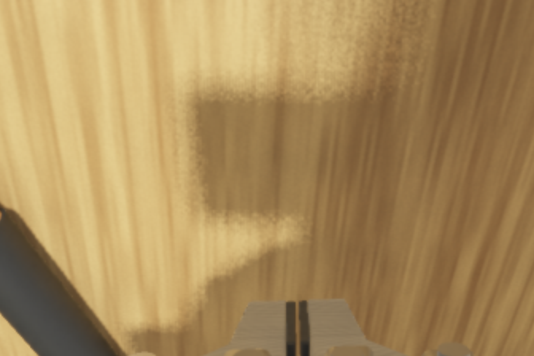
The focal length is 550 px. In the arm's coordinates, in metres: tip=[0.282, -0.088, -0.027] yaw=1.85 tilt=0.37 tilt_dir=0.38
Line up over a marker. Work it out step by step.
Marker: pixel (18, 283)
Where the gripper would land: (289, 221)
Gap right in the picture ≈ -0.063 m
Gap up in the picture ≈ -0.004 m
Picture right, in the arm's axes = (cos(yaw), sin(yaw)) = (cos(1.85), sin(1.85)) = (-0.276, 0.961)
Picture up, in the arm's axes = (-sin(yaw), cos(yaw)) = (-0.961, -0.276)
Move = gap right × picture right + gap up × picture up = -0.063 × (-0.276, 0.961) + (-0.004) × (-0.961, -0.276) = (0.021, -0.059) m
New position = tip + move = (0.282, -0.088) + (0.021, -0.059) = (0.303, -0.147) m
Length of the move = √(0.021² + (-0.059)²) = 0.063 m
Lined up before the move (within 0.02 m)? 0.063 ≥ 0.02, so no
